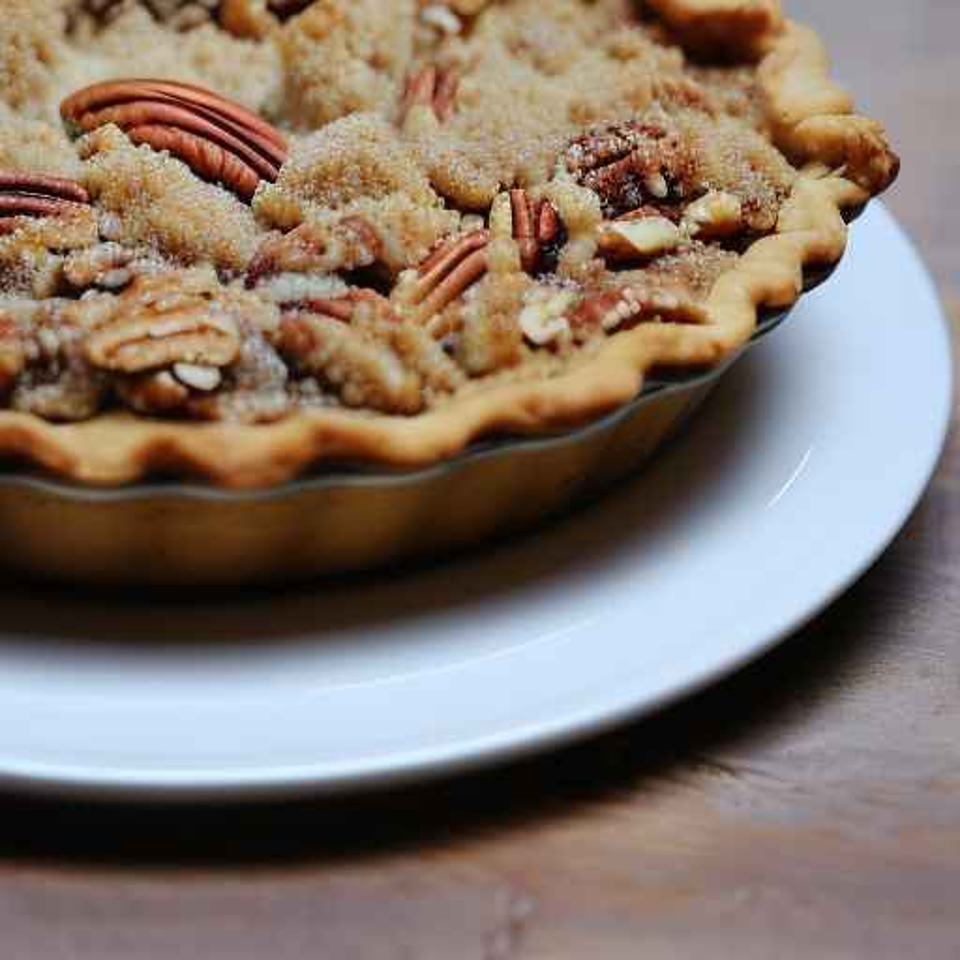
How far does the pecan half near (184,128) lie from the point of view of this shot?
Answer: 35.3 centimetres
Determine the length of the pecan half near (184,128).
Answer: 3.4 centimetres
